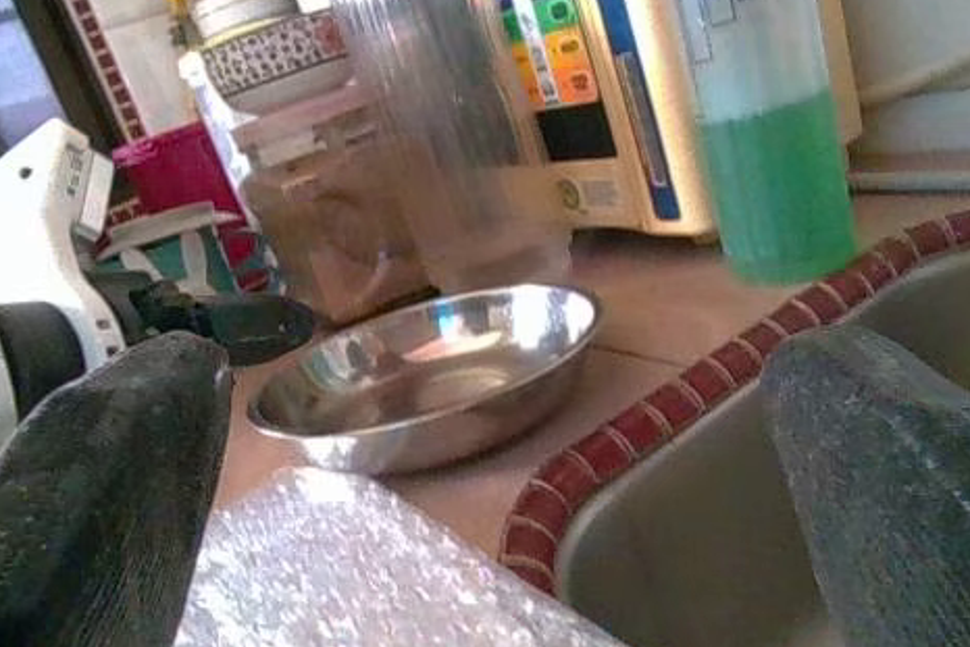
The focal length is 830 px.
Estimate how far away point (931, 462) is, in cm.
6.8
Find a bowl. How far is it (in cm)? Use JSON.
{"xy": [425, 385], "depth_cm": 41.8}
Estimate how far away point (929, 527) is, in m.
0.068
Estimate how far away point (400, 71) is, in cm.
47.0
